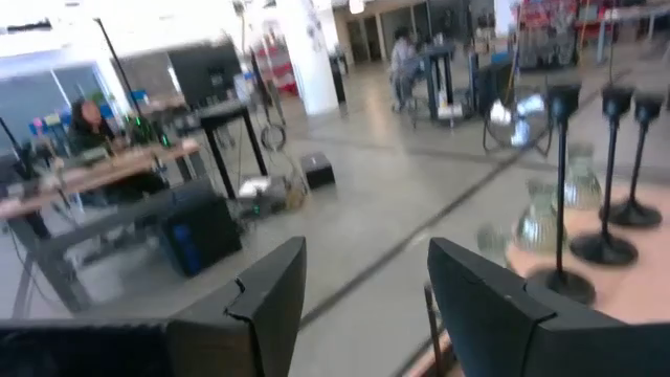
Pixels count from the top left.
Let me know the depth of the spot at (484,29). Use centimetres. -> 457.4 cm
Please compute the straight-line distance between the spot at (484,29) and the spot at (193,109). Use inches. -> 155.3 in
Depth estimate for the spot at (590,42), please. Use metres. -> 4.739 m
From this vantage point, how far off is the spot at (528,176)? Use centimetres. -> 268.5 cm
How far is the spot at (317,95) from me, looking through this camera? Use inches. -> 230.2 in
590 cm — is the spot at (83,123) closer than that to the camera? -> Yep
